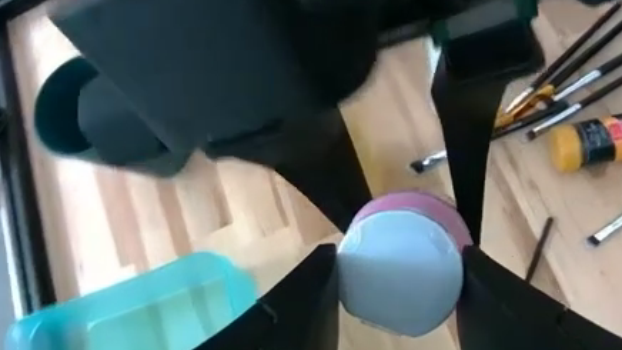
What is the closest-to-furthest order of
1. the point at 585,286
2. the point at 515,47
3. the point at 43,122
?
1. the point at 515,47
2. the point at 585,286
3. the point at 43,122

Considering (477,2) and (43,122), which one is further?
(43,122)

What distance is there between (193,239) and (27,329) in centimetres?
13.9

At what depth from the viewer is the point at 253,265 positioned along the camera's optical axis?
0.394 m

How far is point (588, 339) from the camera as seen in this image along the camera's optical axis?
2.35 inches

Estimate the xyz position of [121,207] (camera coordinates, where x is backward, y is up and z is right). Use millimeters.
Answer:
(-449, -31, -175)

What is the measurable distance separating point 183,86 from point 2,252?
1763mm

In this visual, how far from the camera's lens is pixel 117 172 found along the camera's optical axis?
46.2 cm

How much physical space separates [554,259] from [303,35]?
31.6cm

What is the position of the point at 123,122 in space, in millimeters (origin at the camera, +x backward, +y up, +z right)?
(-156, 17, -60)

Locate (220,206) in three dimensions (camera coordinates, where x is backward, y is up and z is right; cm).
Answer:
(-41.9, -2.8, -7.9)

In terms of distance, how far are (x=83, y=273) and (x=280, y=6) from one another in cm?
43.4

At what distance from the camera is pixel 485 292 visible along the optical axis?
7.9 centimetres

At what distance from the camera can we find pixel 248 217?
40.8 cm

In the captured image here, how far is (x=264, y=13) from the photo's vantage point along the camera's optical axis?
0.253ft

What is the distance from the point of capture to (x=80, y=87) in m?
0.387

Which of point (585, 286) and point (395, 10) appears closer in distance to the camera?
point (395, 10)

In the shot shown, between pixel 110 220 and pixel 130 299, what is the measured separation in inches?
3.68

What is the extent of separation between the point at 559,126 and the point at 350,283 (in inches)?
12.71

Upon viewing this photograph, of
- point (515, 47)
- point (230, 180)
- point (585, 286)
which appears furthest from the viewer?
point (230, 180)

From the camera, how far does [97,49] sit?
0.090 m

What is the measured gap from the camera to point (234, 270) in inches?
15.14

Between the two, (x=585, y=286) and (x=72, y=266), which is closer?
(x=585, y=286)
